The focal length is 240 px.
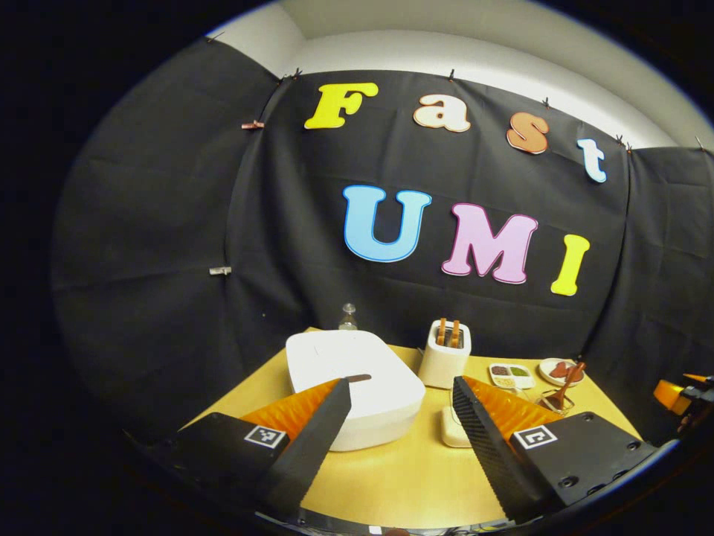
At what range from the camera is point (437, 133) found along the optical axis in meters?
0.733

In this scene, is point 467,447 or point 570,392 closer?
point 467,447

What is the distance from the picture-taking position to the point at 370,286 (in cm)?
89.4

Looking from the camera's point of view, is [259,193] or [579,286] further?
[259,193]

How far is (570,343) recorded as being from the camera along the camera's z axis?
63.5 cm

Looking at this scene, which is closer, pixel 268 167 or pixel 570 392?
pixel 570 392

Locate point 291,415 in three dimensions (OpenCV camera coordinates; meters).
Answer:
(-0.037, 0.082, 0.095)

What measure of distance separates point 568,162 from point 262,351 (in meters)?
1.661

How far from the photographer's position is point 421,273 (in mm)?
840

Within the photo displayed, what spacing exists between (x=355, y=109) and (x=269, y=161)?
0.436 metres

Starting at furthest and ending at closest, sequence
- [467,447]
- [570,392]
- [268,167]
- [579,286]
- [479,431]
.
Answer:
1. [268,167]
2. [579,286]
3. [570,392]
4. [467,447]
5. [479,431]

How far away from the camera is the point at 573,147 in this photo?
557 mm

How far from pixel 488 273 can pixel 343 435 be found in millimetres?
748

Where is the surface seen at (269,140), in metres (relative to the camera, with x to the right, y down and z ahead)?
(-0.418, -0.636, 0.870)

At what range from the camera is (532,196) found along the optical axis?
2.180 ft

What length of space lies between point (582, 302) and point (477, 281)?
1.624 feet

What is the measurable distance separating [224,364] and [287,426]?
112.3 centimetres

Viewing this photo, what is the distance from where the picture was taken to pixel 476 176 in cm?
72.3

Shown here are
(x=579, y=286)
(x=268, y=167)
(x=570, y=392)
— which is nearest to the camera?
(x=570, y=392)

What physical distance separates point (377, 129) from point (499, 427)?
1.005 metres

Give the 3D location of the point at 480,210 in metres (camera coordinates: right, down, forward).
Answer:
(0.431, -0.240, 0.744)

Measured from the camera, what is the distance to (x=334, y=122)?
81.4 cm

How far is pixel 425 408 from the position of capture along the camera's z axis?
50.1cm
